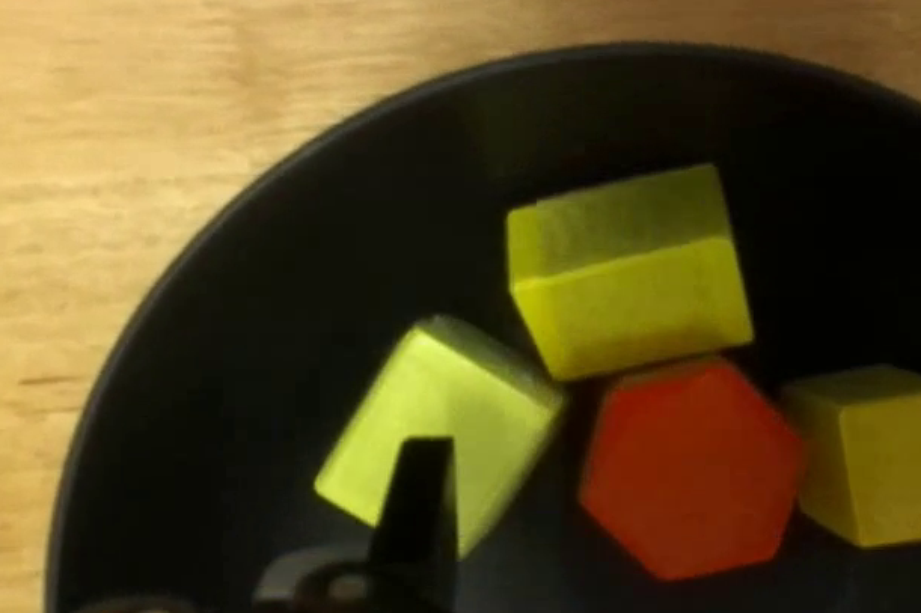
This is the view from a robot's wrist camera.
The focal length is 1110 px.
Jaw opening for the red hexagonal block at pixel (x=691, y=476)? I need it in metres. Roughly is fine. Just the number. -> 0.04
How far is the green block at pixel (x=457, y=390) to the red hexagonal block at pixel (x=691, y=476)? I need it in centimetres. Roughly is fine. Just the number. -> 4
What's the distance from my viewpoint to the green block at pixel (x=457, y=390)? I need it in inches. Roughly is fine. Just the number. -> 7
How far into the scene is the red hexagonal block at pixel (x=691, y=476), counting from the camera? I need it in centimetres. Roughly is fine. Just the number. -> 18
